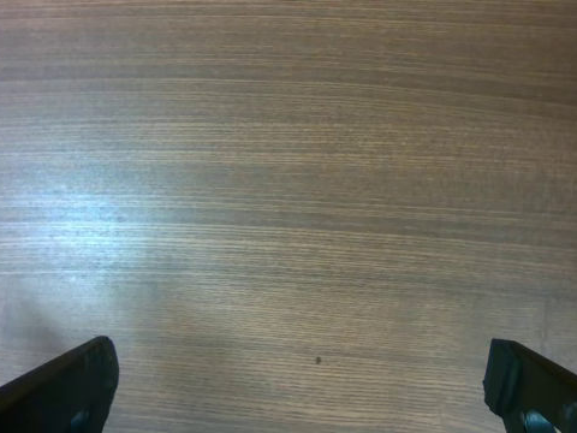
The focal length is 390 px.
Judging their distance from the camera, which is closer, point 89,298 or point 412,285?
point 412,285

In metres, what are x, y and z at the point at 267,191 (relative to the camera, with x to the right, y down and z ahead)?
(-0.017, -0.021, 0.336)

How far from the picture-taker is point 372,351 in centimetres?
30.6

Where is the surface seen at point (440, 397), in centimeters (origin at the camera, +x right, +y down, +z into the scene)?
(11.8, 14.0, 29.4)

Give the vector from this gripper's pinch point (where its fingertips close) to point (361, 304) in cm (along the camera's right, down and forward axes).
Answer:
(5.5, 3.7, 21.7)

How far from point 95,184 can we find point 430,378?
328 mm

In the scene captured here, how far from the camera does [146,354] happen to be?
326mm

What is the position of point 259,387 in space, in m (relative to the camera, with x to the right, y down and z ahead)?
(-0.023, 0.136, 0.311)

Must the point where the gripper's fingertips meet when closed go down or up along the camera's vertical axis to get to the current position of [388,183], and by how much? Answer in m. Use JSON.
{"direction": "up", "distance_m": 0.062}

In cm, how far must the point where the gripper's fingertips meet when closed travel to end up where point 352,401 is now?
23.8

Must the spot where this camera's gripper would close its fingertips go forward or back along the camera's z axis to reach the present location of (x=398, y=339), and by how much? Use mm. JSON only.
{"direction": "forward", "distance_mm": 210}

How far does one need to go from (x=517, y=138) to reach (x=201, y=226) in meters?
0.279

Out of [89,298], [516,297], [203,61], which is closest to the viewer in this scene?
[516,297]

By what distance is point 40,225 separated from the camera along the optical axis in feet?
1.167

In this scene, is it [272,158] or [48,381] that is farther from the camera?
[272,158]

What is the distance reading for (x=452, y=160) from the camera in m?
0.322

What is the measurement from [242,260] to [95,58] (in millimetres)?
241

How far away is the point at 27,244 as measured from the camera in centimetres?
35.4

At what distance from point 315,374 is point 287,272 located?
0.083 m

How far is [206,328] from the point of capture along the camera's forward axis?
324mm

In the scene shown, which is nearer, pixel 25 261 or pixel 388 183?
pixel 388 183

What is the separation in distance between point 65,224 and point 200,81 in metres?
0.175

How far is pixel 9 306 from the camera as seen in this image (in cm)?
34.7

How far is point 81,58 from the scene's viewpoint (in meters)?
0.379

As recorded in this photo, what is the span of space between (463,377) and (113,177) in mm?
338

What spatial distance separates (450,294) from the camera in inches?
12.02

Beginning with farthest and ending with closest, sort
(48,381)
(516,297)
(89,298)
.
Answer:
(89,298), (516,297), (48,381)
